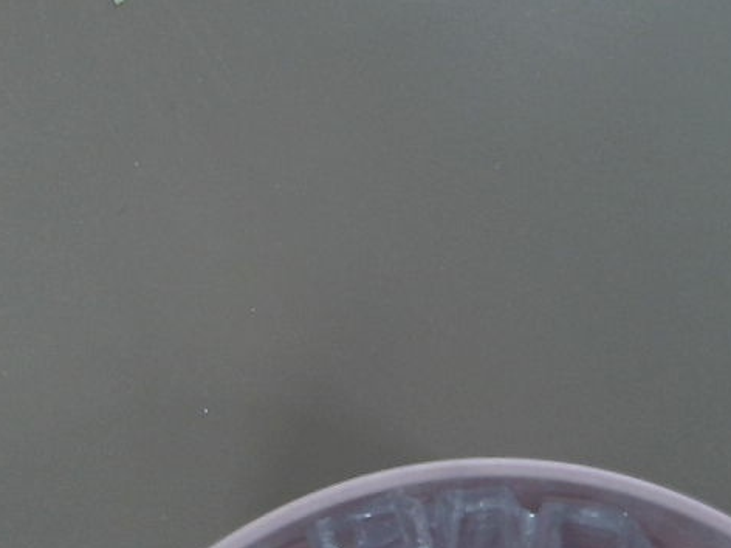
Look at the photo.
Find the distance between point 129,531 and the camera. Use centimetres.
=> approximately 23.6 centimetres
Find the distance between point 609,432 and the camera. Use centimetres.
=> approximately 24.3 centimetres
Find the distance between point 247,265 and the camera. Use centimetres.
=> approximately 25.0 centimetres
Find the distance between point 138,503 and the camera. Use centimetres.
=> approximately 23.7 centimetres
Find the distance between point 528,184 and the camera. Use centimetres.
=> approximately 25.6 centimetres
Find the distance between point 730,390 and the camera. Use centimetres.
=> approximately 24.6 centimetres
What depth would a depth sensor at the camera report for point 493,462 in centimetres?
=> approximately 23.4 centimetres
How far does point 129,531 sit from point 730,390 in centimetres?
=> approximately 20.7 centimetres
